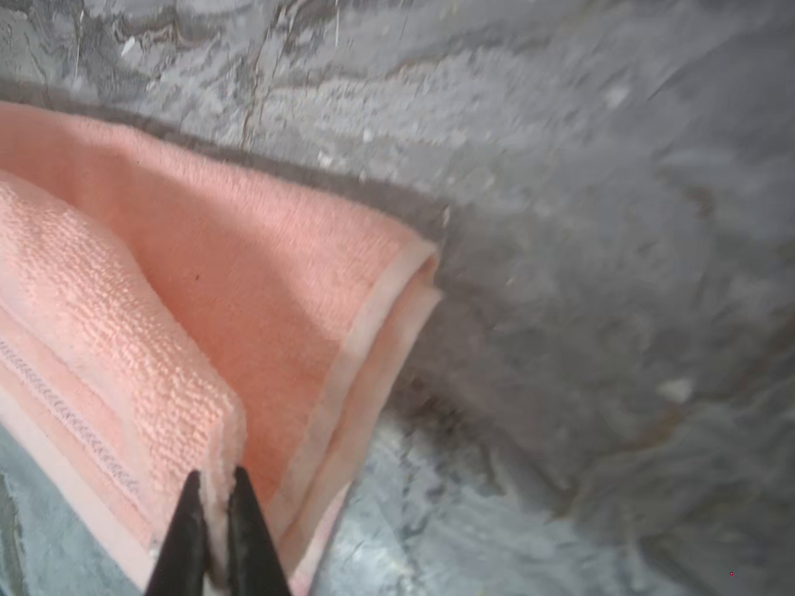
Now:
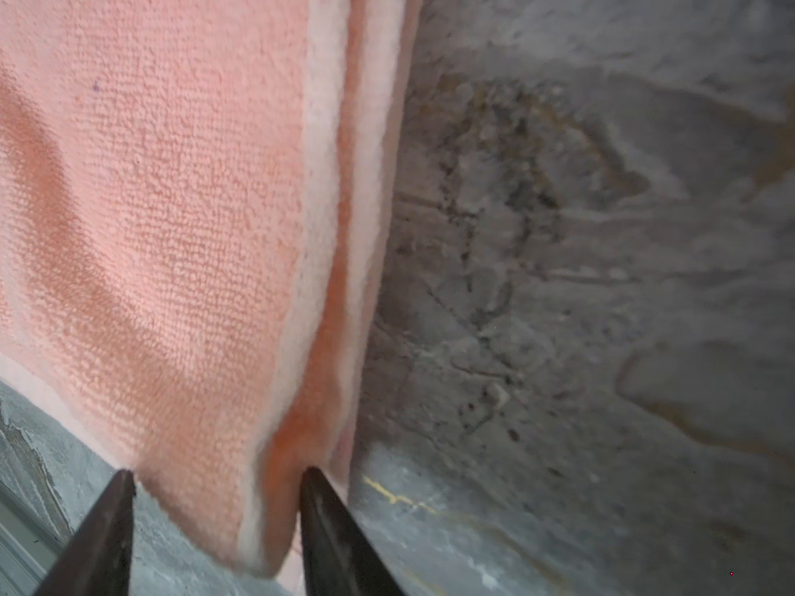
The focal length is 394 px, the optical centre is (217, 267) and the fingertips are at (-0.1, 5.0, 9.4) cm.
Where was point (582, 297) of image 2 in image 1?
[463, 543]
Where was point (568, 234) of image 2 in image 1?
[463, 502]
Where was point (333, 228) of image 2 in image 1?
[325, 445]
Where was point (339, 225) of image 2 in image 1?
[329, 444]
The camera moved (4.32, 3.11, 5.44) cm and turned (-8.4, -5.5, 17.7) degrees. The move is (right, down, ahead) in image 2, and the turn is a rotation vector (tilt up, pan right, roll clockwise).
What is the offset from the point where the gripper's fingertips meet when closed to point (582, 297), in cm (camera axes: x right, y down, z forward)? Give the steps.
Match in image 1: (463, 543)
Lens distortion: small, but non-square pixels can throw off triangulation
Estimated depth ~ 7.8 cm
Right of the camera = (x - centre x) * depth / focal length = (582 - 217) * 7.8 / 394 = 7.2 cm
Down from the camera = (y - centre y) * depth / focal length = (297 - 267) * 7.8 / 394 = 0.6 cm
From the fingertips = (right, down, depth) - fingertips = (7.2, 0.6, 7.8) - (-0.1, 5.0, 9.4) = (7.3, -4.4, -1.6) cm
Between the fingers? no
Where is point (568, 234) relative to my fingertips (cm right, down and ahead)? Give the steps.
Match in image 1: (463, 502)
Lens distortion: small, but non-square pixels can throw off triangulation
Estimated depth ~ 7.8 cm
Right of the camera = (x - centre x) * depth / focal length = (568 - 217) * 7.8 / 394 = 6.9 cm
Down from the camera = (y - centre y) * depth / focal length = (234 - 267) * 7.8 / 394 = -0.7 cm
From the fingertips = (right, down, depth) - fingertips = (6.9, -0.7, 7.8) - (-0.1, 5.0, 9.4) = (7.0, -5.7, -1.6) cm
Between the fingers? no
